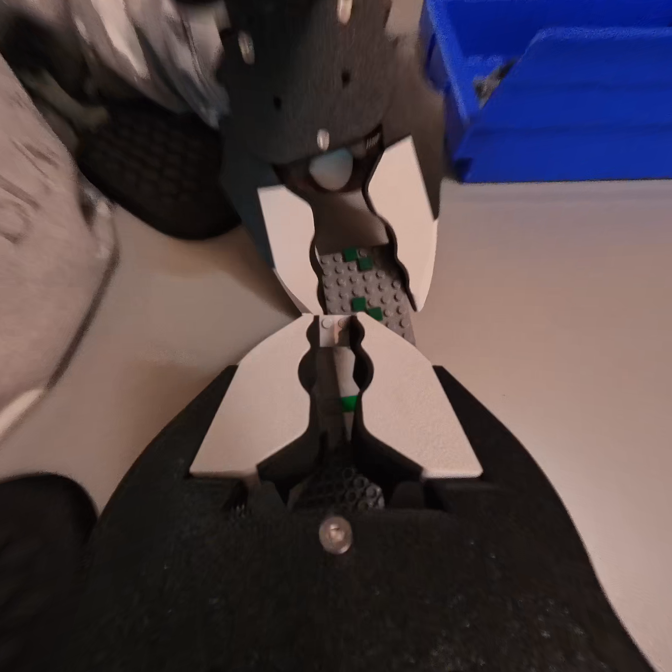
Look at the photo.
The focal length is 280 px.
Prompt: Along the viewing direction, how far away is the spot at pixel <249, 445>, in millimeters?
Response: Around 69 millimeters.

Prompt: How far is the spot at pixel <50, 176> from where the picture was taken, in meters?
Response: Approximately 0.177 meters.

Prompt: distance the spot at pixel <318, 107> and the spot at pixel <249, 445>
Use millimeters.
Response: Somewhere around 136 millimeters.

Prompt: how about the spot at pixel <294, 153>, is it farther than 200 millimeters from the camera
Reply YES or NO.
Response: NO

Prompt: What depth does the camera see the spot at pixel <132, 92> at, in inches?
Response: The spot at pixel <132, 92> sits about 10.6 inches away.

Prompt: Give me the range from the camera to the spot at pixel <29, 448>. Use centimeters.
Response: Its depth is about 16.9 centimeters.

